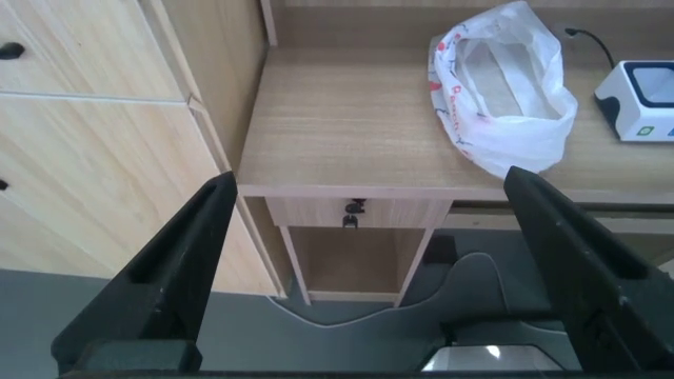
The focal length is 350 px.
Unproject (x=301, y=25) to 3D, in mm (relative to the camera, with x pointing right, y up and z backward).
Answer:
(-61, 341, -695)

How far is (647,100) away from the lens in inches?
19.14

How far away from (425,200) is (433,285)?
2.209 ft

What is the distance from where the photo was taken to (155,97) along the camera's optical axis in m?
0.416

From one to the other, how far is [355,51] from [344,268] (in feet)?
2.013

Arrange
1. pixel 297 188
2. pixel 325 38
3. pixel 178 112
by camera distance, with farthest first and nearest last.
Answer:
pixel 325 38 → pixel 297 188 → pixel 178 112

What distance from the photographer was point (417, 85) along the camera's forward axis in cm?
59.2

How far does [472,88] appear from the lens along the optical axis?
22.96 inches

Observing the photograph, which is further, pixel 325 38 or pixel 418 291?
pixel 418 291

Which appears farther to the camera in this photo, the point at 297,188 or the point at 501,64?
the point at 501,64

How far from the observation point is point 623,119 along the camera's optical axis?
0.508m

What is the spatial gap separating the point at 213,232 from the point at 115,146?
0.486 metres

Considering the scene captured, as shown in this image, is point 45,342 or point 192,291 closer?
point 192,291

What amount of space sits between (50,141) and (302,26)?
0.468m

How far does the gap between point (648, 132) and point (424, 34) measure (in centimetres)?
39.4

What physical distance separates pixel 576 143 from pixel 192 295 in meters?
0.593

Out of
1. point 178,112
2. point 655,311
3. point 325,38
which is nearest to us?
point 655,311

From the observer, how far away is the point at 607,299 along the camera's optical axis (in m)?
0.079

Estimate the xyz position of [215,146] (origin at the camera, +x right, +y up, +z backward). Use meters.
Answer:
(-0.166, 0.073, -0.502)

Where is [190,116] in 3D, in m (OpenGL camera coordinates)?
(-0.176, 0.101, -0.436)

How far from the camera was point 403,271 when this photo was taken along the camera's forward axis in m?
0.894

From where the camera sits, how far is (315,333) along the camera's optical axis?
1048mm

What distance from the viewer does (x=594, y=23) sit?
0.692 meters
